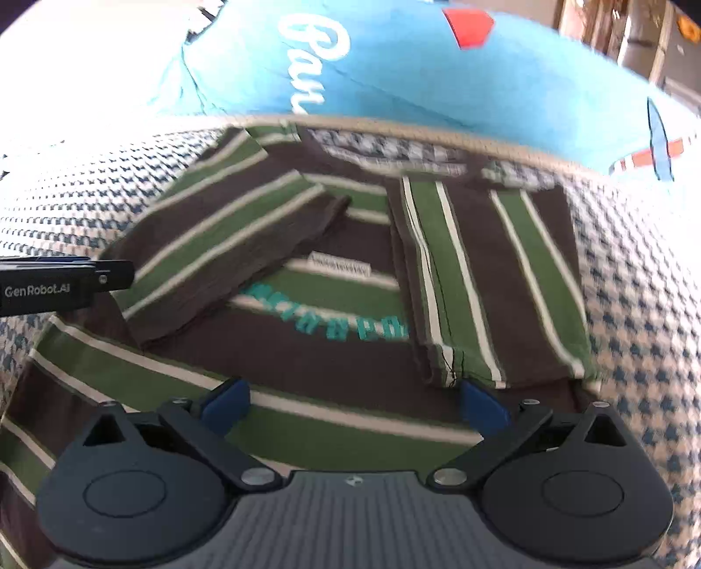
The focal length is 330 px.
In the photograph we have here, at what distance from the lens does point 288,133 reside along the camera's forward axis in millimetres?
269

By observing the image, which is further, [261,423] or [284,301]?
[284,301]

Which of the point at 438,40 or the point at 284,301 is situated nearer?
the point at 284,301

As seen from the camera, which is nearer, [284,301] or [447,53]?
[284,301]

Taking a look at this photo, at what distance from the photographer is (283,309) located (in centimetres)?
18.0

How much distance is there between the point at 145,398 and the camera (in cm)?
13.8

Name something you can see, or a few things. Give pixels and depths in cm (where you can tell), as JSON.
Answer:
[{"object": "striped shirt", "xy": [351, 350], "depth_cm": 16.8}, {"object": "houndstooth cover", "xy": [635, 307]}]

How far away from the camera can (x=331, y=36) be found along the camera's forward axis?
0.898 feet

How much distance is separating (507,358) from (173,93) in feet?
1.57

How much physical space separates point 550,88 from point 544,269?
0.26 metres

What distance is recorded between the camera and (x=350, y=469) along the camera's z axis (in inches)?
5.19

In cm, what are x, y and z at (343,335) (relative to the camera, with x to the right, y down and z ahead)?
(-0.5, 1.6, 17.3)

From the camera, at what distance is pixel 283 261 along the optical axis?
0.647 ft

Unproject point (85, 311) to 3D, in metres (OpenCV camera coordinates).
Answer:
(-0.181, 0.005, 0.166)

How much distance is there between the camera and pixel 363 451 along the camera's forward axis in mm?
137

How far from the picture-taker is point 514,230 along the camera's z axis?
0.707 ft

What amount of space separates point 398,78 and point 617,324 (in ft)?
1.05

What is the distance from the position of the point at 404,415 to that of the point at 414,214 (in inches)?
5.45
